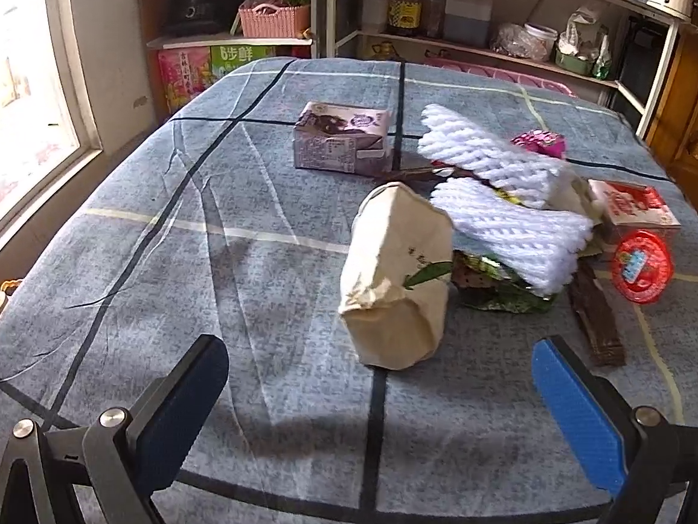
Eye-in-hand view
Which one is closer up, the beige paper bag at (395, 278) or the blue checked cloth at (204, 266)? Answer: the beige paper bag
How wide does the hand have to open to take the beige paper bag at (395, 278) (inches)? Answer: 2.1in
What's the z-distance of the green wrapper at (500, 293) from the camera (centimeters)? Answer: 19.9cm
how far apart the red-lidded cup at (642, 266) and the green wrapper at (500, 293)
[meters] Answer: 0.106m
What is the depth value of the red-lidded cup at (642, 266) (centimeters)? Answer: 20.0cm
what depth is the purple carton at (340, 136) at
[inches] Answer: 10.7in
